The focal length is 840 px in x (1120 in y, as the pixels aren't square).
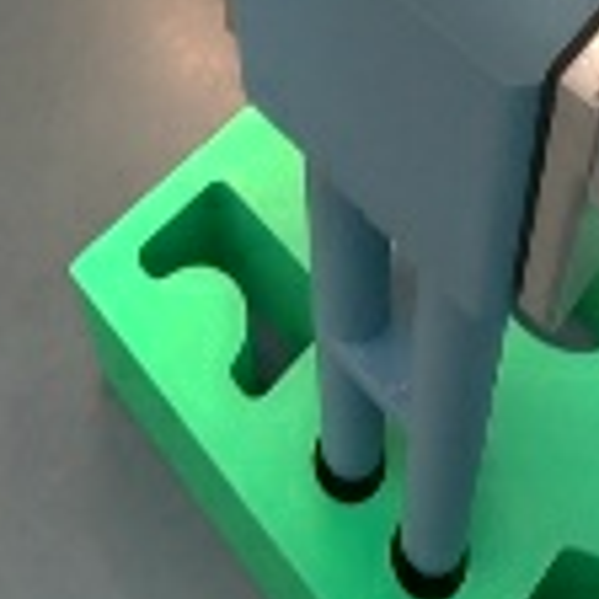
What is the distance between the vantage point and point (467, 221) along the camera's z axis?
0.13 meters

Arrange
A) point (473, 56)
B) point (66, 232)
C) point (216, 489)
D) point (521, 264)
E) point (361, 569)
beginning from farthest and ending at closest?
point (66, 232)
point (216, 489)
point (361, 569)
point (521, 264)
point (473, 56)

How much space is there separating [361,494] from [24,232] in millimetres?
185

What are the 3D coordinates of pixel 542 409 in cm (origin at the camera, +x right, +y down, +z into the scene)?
(7.5, 2.5, 25.1)

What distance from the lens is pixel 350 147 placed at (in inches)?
5.65

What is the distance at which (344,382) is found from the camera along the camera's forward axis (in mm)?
211

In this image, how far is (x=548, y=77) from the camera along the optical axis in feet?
0.35

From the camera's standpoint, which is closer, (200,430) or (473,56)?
(473,56)

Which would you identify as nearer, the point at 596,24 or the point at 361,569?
the point at 596,24

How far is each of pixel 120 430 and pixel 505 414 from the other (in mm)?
142

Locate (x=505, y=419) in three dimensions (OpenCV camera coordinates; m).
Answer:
(0.063, 0.027, 0.250)

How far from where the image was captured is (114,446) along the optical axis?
30.8 cm

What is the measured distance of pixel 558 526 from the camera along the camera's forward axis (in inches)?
9.24

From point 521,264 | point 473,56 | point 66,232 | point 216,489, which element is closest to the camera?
point 473,56

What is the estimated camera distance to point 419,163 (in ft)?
0.42

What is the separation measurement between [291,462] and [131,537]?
0.08 m

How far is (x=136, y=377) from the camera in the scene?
0.911 ft

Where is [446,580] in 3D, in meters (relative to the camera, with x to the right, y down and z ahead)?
(0.039, 0.056, 0.220)

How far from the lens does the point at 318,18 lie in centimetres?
13.4

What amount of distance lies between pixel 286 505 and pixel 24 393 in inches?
5.03

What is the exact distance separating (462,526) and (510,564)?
0.03 metres
